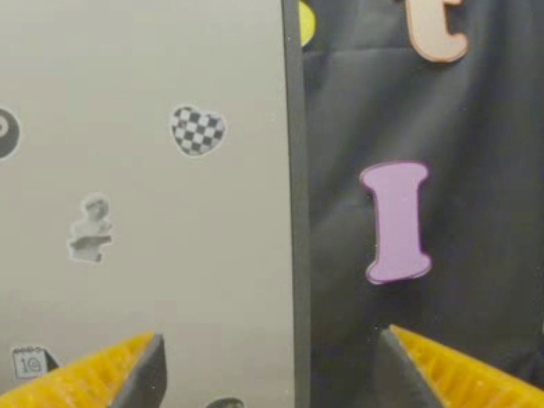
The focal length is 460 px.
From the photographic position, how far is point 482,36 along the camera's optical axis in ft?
3.187

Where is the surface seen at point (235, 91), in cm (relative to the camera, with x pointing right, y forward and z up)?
(-3.3, 40.4, 11.8)

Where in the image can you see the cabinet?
(91, 240)

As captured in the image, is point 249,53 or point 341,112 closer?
point 249,53

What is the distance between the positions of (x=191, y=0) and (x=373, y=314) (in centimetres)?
87.3

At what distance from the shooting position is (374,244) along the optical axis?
3.281 feet

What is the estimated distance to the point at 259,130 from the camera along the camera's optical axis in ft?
1.356

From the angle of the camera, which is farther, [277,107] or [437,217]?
[437,217]

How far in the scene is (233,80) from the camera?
403 mm

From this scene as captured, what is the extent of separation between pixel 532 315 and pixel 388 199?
1.828 ft

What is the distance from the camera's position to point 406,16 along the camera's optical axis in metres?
0.971

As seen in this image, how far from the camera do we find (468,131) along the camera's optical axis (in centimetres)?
99.4

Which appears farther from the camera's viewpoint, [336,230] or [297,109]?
[336,230]

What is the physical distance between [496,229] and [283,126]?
0.816m

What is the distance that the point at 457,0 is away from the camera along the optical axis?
3.175 ft

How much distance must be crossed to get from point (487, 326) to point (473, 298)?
10.6 cm

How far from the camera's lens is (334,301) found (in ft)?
3.307

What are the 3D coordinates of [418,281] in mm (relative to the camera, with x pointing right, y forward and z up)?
(342, 1020, -213)
